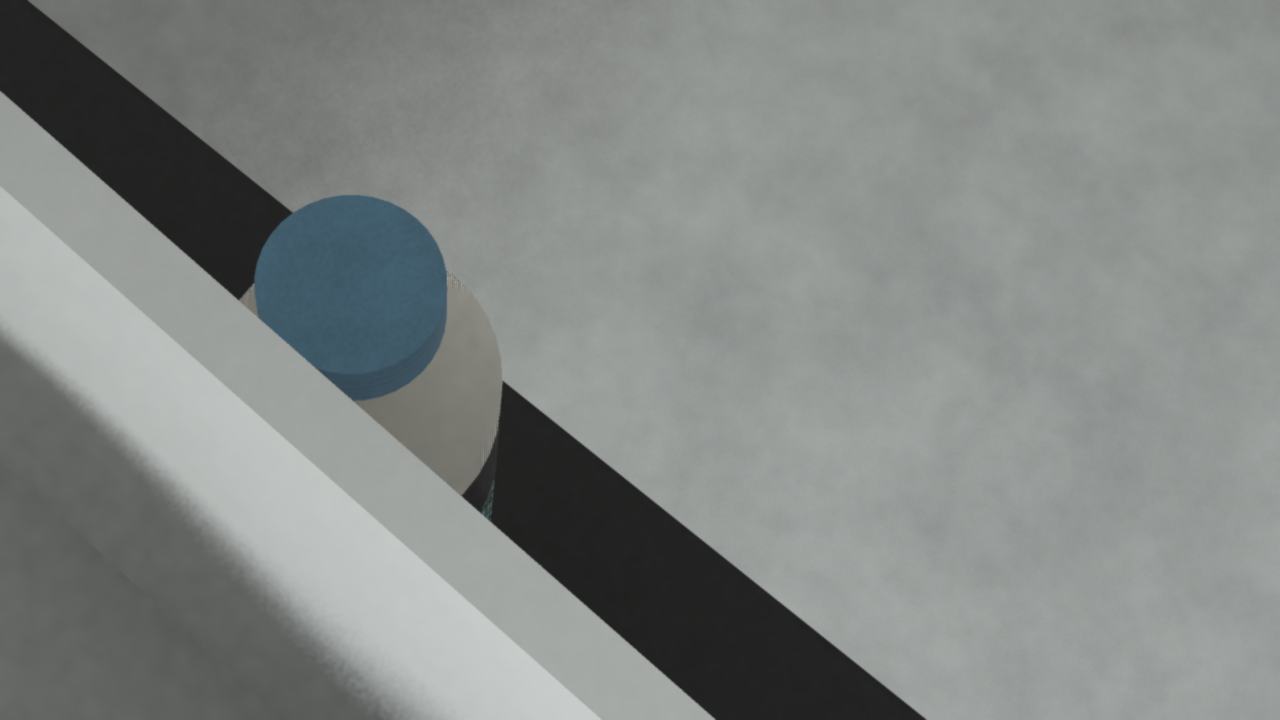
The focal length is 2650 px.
Prompt: Not the pixel distance, the real one: how far is the spot at pixel (4, 547) from the spot at pixel (70, 498) (millimeters)?
Response: 37 millimeters

Prompt: Not the pixel distance, the real one: how far is the spot at pixel (455, 404) from the spot at pixel (393, 361) (millimeters)?
Response: 32 millimeters

Prompt: Not the pixel distance, the real one: how far is the spot at pixel (508, 452) from the spot at pixel (388, 414) (millimeters)?
Response: 129 millimeters

Prompt: Find the distance between the spot at pixel (4, 547) and the camera. Answer in millimeters.
Response: 539 millimeters

